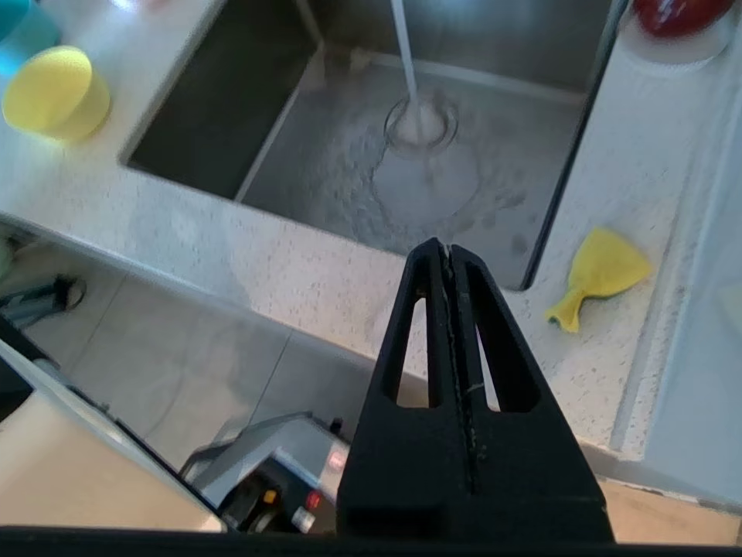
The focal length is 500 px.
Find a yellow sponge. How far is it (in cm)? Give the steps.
Position in the image: (598, 275)
Edges: (568, 332), (628, 240)
Apparent size = √((628 − 568)² + (332 − 240)²) = 110 px
True size ≈ 10.4 cm
Depth = focal length × true size ÷ apparent size = 500 × 10.4 ÷ 110 = 47.3 cm
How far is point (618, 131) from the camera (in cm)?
49.6
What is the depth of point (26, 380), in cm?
27.7
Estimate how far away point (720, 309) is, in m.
0.421
